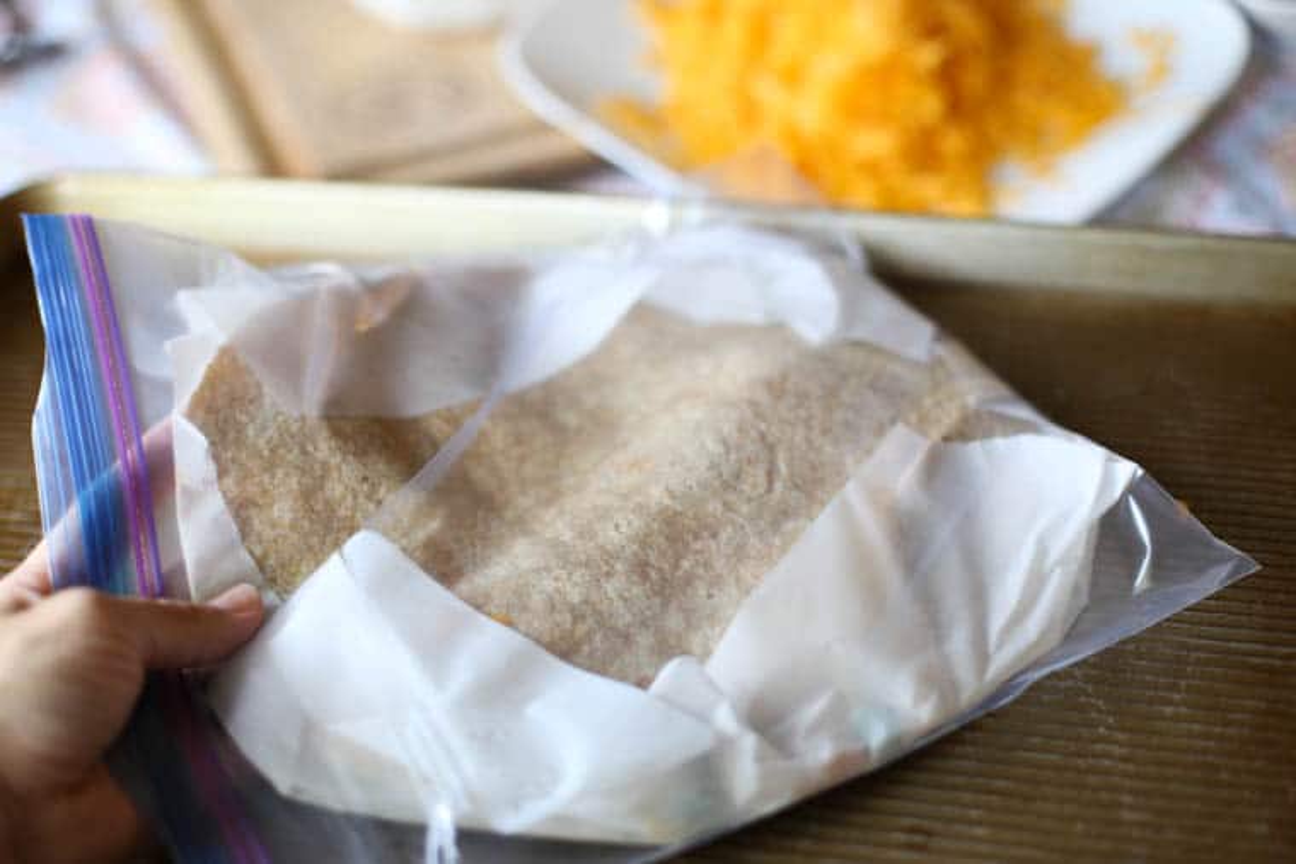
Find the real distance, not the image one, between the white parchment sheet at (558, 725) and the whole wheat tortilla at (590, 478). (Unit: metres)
~0.082 m.
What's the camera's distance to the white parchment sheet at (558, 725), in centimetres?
~40.8 cm.
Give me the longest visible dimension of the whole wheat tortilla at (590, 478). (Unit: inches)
~7.6 in.
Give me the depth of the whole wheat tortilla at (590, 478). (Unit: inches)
~18.3 in.
